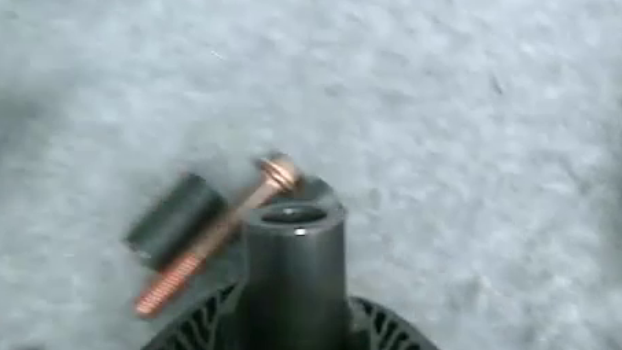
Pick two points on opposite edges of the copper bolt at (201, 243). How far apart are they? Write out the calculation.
Actual size ≈ 7.2 cm
Edge pixels: (136, 303), (292, 161)
Apparent size = √((292 − 136)² + (303 − 161)²) = 211 px
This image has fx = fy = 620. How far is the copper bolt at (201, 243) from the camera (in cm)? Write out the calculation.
Depth = focal length × actual size / apparent size = 620 × 7.2 / 211 = 21.2 cm
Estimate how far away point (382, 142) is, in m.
0.235
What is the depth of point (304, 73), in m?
0.262
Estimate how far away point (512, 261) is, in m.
0.200
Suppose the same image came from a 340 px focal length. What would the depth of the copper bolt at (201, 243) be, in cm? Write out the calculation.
Depth = focal length × actual size / apparent size = 340 × 7.2 / 211 = 11.6 cm
